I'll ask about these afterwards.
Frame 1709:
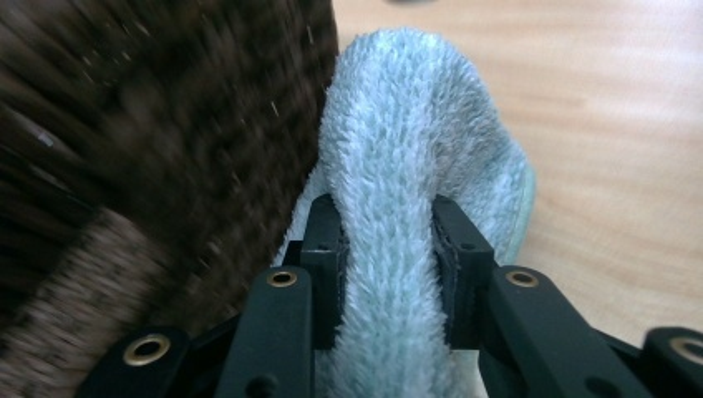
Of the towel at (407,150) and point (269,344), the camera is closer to point (269,344).
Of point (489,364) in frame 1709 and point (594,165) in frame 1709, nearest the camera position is point (489,364) in frame 1709.
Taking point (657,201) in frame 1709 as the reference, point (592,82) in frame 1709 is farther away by 1.5 inches.
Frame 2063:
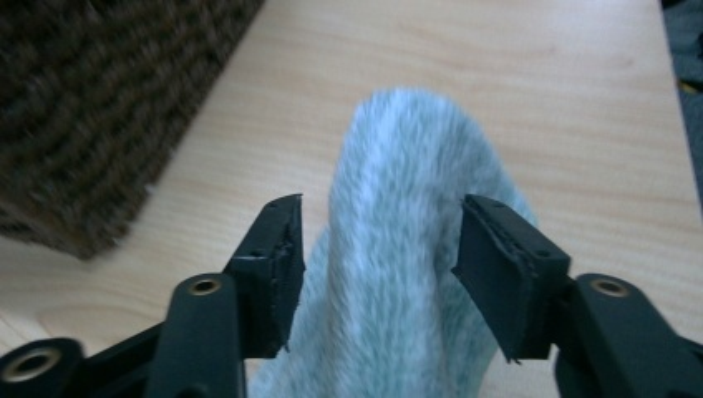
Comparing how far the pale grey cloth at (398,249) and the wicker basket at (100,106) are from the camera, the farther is the wicker basket.
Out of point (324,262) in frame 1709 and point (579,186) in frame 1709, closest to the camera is point (324,262) in frame 1709.
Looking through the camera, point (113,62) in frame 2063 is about 5.9 inches away.
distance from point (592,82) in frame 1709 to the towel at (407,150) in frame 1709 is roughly 6.2 inches
